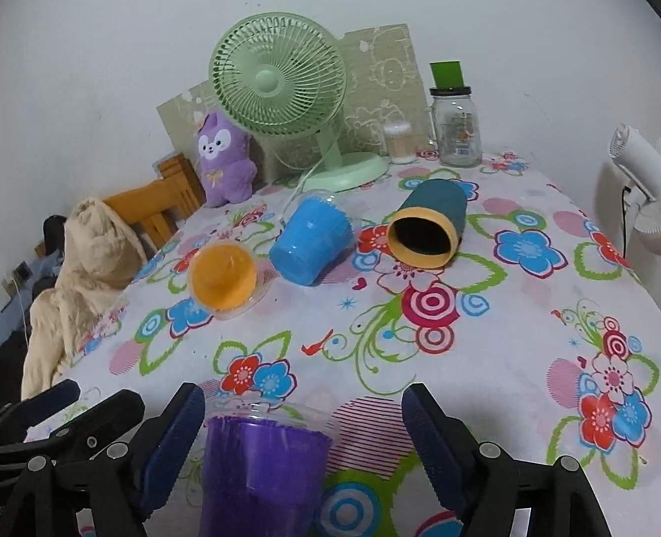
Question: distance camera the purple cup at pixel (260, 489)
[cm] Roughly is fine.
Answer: About 10 cm.

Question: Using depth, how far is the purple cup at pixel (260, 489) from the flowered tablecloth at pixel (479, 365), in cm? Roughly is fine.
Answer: Roughly 16 cm in a straight line.

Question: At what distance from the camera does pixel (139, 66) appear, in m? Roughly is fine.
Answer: 0.52 m from the camera.

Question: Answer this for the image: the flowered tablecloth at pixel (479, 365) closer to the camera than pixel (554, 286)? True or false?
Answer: True.

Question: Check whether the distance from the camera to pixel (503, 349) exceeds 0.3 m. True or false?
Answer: False.

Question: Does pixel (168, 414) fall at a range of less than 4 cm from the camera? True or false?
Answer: False.

